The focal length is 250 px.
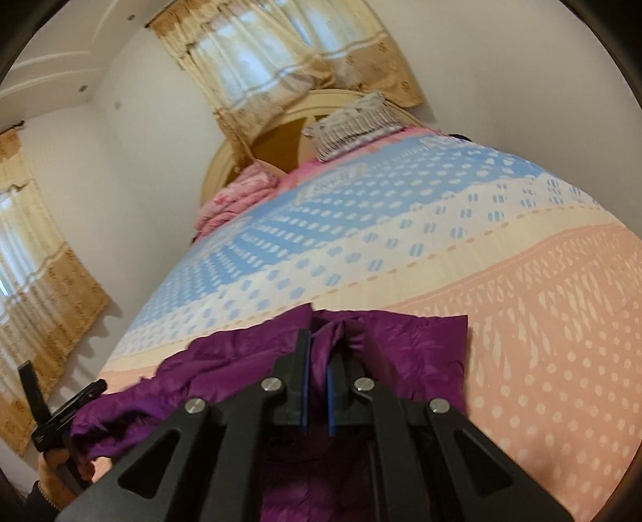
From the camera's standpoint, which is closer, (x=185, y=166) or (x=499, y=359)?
(x=499, y=359)

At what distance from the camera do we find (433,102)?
130.4cm

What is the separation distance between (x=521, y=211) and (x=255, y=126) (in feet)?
5.487

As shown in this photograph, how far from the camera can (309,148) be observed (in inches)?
62.27

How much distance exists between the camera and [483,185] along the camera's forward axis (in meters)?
0.389

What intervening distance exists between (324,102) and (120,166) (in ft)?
6.506

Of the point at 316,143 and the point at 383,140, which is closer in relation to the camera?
the point at 383,140

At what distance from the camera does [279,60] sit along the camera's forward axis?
118.6 cm

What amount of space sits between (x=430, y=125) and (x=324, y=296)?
1702mm

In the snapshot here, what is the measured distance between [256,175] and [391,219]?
1224 mm

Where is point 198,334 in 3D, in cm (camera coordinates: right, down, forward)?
(-24.5, 13.0, 47.7)

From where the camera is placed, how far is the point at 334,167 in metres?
1.134

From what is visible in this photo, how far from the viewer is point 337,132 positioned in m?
1.323

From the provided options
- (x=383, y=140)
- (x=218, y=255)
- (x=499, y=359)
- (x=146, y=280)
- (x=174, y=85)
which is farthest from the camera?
(x=146, y=280)

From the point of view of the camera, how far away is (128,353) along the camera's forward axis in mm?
634

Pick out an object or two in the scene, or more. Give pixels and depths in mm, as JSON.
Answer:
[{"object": "purple jacket", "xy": [401, 337], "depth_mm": 210}]

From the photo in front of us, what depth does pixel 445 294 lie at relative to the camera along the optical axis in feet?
0.858

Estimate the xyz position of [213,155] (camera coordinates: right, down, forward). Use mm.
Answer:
(-785, -909, 1677)
